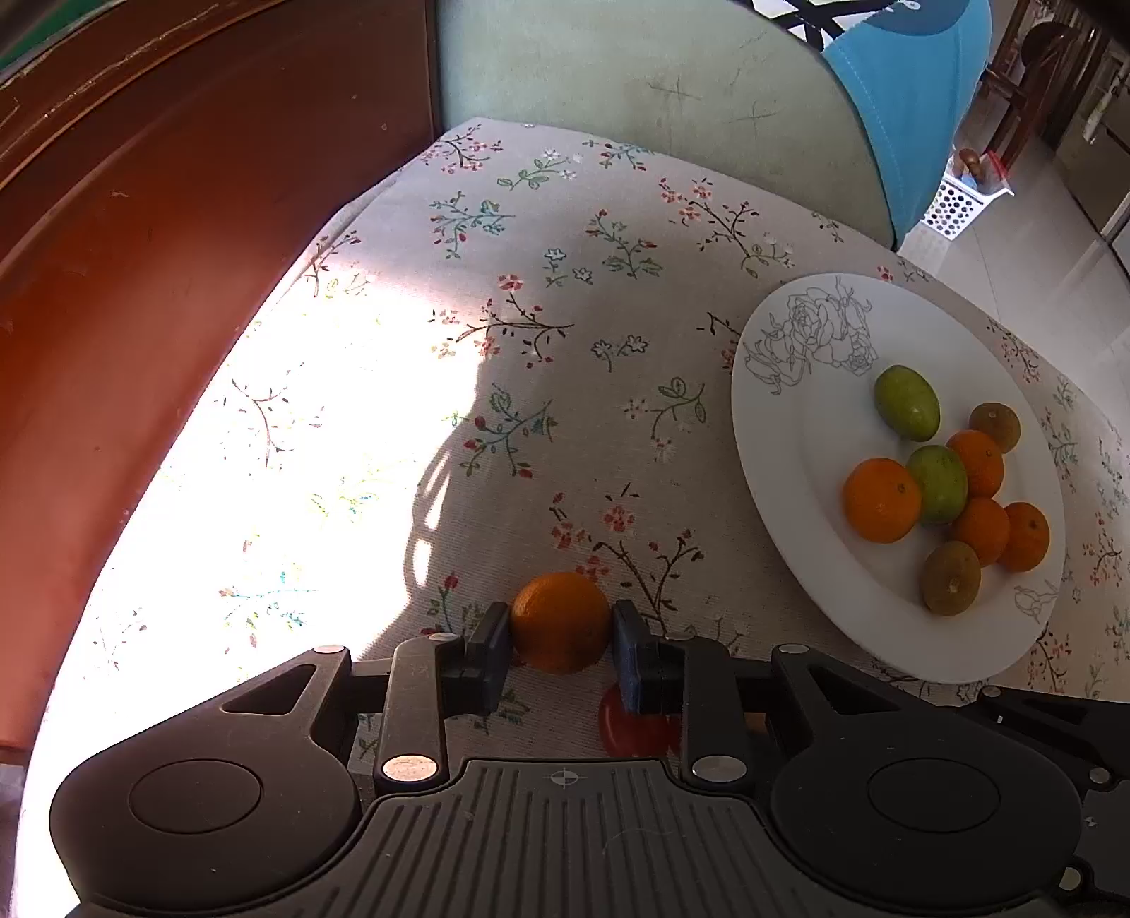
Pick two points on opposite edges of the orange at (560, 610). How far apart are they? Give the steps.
True span: about 3.0 cm
Edges: (560, 572), (560, 674)
Apparent span = 674 - 572 = 102 px
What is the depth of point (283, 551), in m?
0.173
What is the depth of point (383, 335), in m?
0.214
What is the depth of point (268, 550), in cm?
17.2
